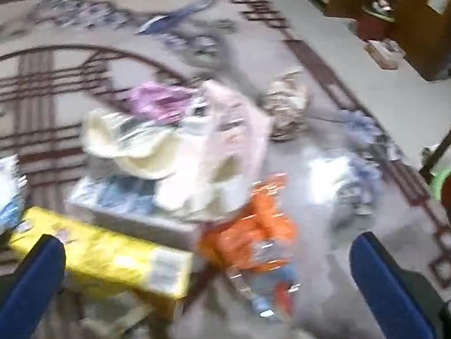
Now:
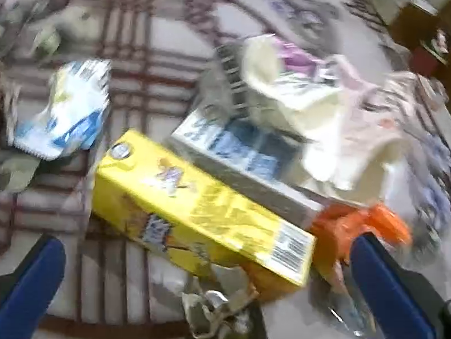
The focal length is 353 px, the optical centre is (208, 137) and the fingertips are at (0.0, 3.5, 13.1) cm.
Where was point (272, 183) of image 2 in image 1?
[151, 218]
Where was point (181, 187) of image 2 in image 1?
[71, 241]
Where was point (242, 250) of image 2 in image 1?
[123, 280]
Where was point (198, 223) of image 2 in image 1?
[88, 265]
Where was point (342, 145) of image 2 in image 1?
[199, 170]
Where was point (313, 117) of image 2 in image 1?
[163, 156]
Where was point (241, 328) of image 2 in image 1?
out of view
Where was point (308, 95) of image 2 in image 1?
[149, 142]
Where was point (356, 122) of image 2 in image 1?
[209, 146]
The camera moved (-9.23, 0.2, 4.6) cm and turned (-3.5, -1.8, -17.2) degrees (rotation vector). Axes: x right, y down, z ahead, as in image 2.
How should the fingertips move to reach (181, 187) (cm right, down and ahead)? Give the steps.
Same point in image 1: (71, 241)
Lens distortion: too large to triangulate
Depth by eye ~ 19.1 cm
Right of the camera = (x - centre x) * depth / focal length = (181 - 208) * 19.1 / 353 = -1.5 cm
Down from the camera = (y - centre y) * depth / focal length = (187 - 137) * 19.1 / 353 = 2.7 cm
From the fingertips = (right, down, depth) - fingertips = (-1.5, 2.7, 19.1) - (0.0, 3.5, 13.1) = (-1.5, -0.8, 6.0) cm
Between the fingers? no
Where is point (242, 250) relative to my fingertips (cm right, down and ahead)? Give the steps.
Same point in image 1: (123, 280)
Lens distortion: too large to triangulate
Depth by eye ~ 17.9 cm
Right of the camera ~ 1.8 cm
Down from the camera ~ 6.0 cm
From the fingertips = (right, down, depth) - fingertips = (1.8, 6.0, 17.9) - (0.0, 3.5, 13.1) = (1.8, 2.5, 4.8) cm
Between the fingers? no
